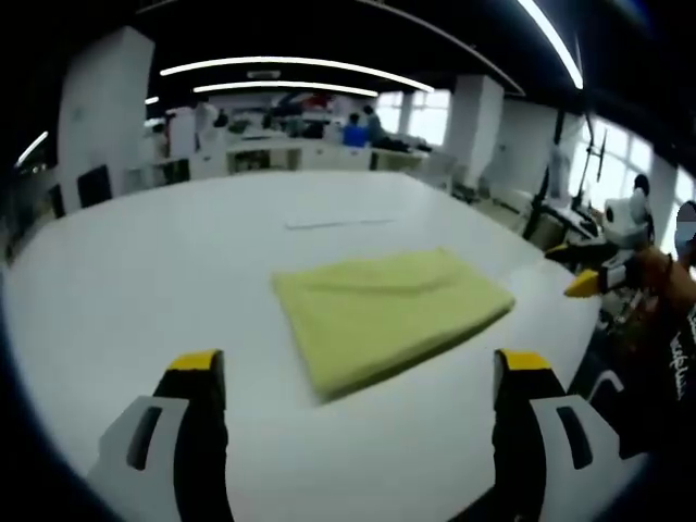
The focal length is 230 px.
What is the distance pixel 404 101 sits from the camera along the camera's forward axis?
5.19 meters

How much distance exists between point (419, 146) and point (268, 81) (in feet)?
14.38

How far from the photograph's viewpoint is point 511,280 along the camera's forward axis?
0.43 meters

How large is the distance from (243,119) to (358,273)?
647.2cm

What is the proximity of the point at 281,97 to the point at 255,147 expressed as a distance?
440.9cm

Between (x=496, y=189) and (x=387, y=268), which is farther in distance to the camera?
(x=496, y=189)

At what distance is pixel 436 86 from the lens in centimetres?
423.1

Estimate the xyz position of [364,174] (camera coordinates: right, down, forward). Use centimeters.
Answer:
(4.1, -40.8, 111.3)

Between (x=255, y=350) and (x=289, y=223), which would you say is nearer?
(x=255, y=350)

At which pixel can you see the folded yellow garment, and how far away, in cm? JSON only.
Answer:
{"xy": [389, 312], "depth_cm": 32.0}

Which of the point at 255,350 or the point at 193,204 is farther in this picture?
the point at 193,204

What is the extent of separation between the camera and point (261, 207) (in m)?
0.61

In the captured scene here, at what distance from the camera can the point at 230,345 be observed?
0.24 m

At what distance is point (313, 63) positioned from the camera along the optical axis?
360.6 centimetres

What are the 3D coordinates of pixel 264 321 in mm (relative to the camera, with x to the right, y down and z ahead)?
(-121, 87, 281)

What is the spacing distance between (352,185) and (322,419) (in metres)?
0.83

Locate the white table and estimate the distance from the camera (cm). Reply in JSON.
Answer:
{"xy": [163, 272], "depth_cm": 31.8}

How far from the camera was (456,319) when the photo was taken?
0.32m

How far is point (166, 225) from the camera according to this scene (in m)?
0.47
